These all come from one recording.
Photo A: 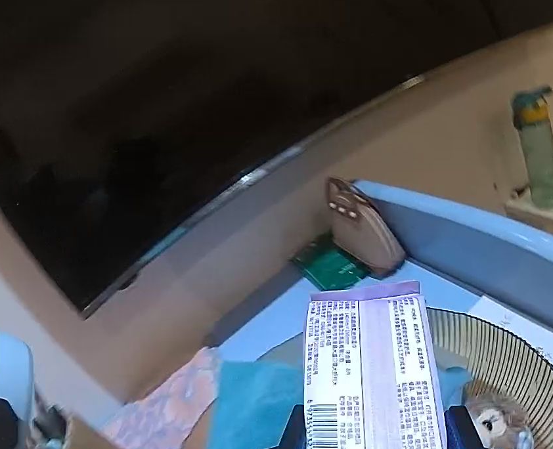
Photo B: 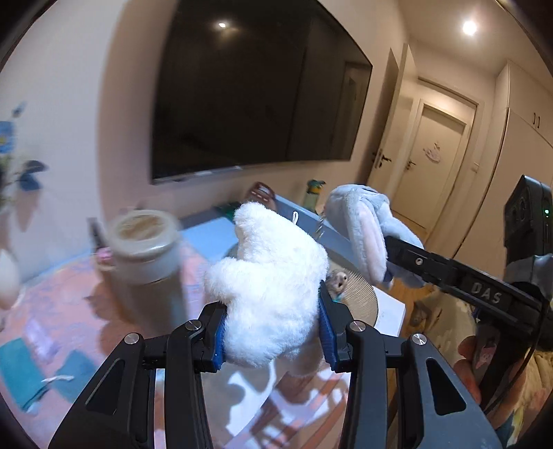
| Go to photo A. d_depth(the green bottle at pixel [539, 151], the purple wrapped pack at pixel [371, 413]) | 20.1 inches. |
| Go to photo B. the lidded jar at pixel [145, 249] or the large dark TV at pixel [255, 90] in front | The lidded jar. |
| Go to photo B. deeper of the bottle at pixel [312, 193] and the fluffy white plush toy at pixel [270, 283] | The bottle. |
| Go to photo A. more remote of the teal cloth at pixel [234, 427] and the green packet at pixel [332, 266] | The green packet. |
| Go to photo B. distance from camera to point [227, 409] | 6.1 inches. |
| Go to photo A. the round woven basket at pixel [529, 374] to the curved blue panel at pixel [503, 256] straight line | 4.8 inches. |
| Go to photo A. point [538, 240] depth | 10.3 inches. |
